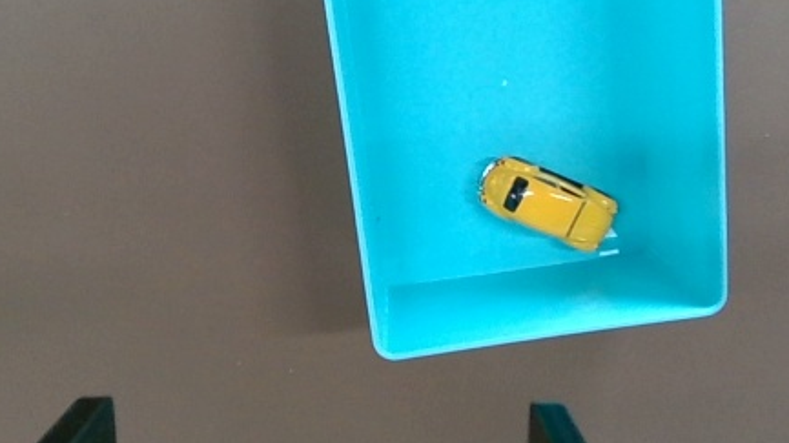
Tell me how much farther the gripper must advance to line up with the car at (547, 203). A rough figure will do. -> 36 centimeters
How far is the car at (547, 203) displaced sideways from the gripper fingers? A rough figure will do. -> 14 centimeters right
